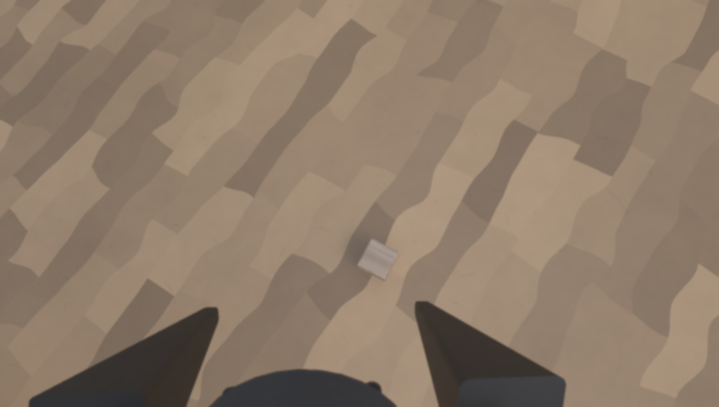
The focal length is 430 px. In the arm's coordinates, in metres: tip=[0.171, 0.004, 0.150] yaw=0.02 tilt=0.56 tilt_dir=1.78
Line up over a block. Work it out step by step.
Block: at (378, 259)
Where the gripper would land: (340, 315)
Offset right in the picture: about 0.025 m
Offset up in the picture: about 0.030 m
Picture right, in the arm's axes = (cos(yaw), sin(yaw)) = (cos(0.02), sin(0.02)) = (1.000, 0.020)
Picture up, in the arm's axes = (-sin(yaw), cos(yaw)) = (-0.020, 1.000)
Move = offset right * picture right + offset up * picture up = 0.025 * (1.000, 0.020) + 0.030 * (-0.020, 1.000) = (0.024, 0.030) m
Target = tip + move = (0.171, 0.004) + (0.024, 0.030) = (0.195, 0.034) m
Distance to move = sqrt(0.024^2 + 0.030^2) = 0.038 m
Lined up before moving (within 0.02 m)? 0.038 >= 0.02, so no
